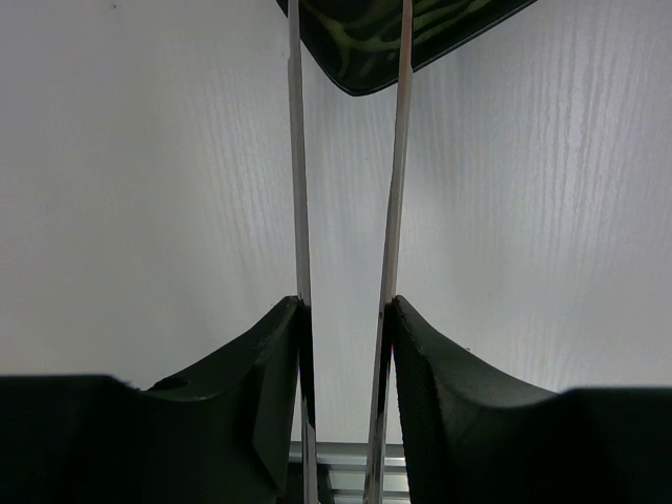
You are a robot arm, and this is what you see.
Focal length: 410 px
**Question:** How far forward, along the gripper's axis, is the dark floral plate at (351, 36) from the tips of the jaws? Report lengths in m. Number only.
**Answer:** 0.100

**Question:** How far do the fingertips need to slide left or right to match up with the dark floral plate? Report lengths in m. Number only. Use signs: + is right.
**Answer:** 0.002

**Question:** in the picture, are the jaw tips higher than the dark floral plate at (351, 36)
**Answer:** no

